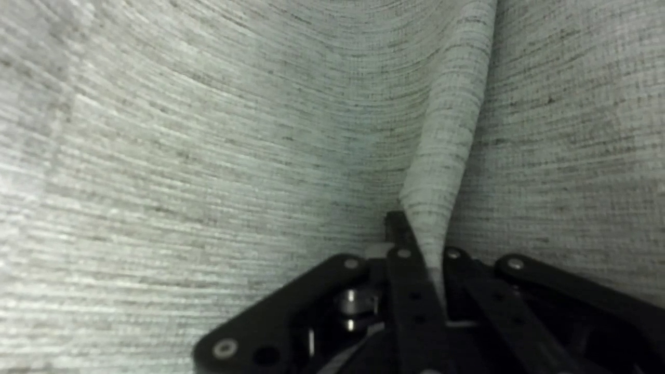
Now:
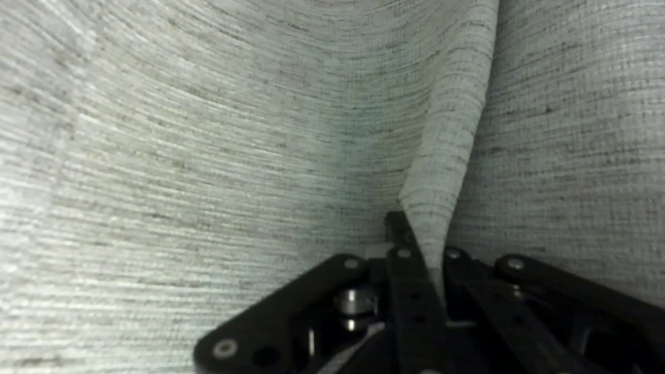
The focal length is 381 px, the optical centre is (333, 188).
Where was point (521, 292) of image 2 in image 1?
on the gripper
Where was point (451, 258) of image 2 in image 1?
on the gripper
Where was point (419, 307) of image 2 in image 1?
on the gripper
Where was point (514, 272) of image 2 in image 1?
on the gripper
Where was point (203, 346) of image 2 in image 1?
on the gripper
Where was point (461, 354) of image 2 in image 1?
on the gripper
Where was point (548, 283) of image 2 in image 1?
on the gripper
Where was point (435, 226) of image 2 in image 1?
moved
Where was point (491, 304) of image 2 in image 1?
on the gripper
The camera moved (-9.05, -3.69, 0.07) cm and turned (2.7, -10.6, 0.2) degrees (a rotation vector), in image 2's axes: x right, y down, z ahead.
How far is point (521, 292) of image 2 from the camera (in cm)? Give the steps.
In image 1: it moves with the camera, so can't triangulate
Depth ≈ 11.3 cm
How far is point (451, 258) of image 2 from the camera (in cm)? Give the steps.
In image 1: it moves with the camera, so can't triangulate
Depth ≈ 12.5 cm
